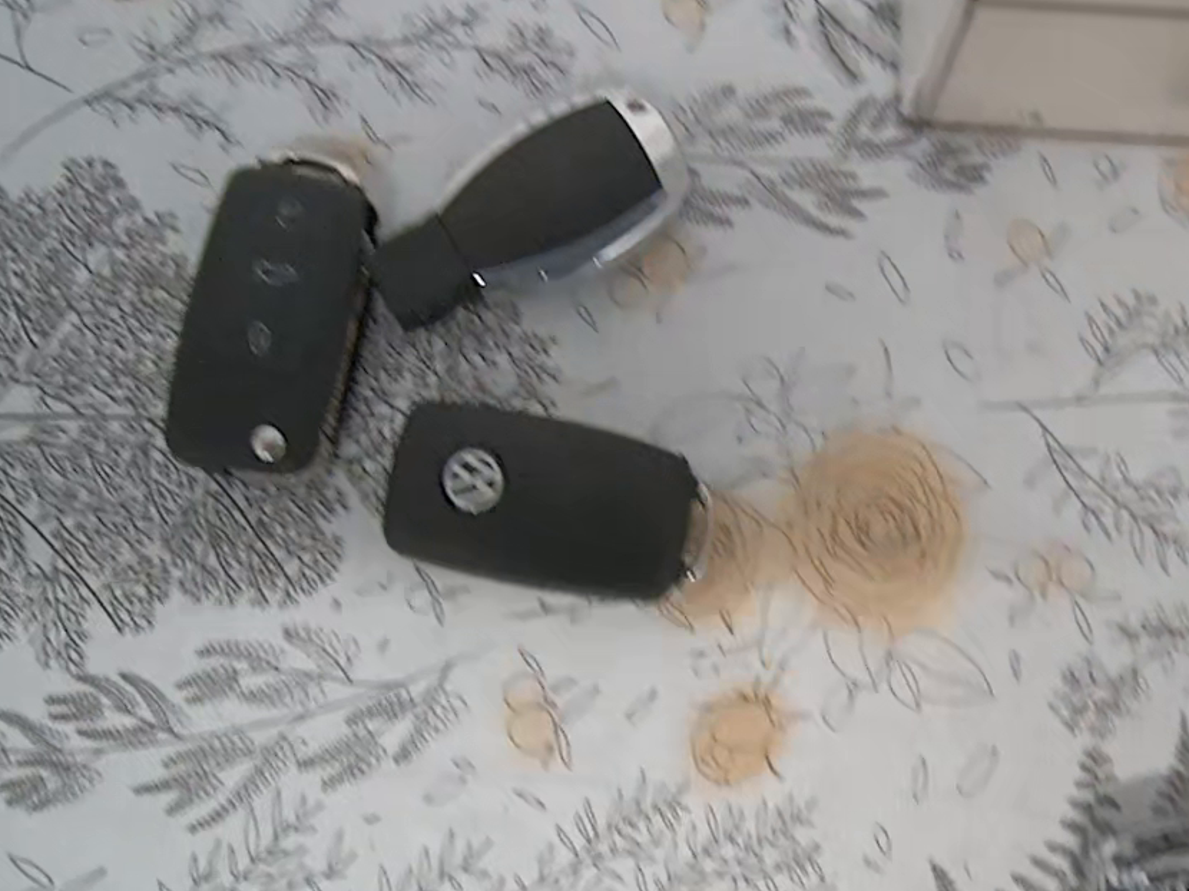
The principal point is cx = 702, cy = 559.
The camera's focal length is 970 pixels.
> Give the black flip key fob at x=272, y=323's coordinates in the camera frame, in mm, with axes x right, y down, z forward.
-95, -50, 203
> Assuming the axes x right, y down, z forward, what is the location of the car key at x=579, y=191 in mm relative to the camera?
-32, -80, 214
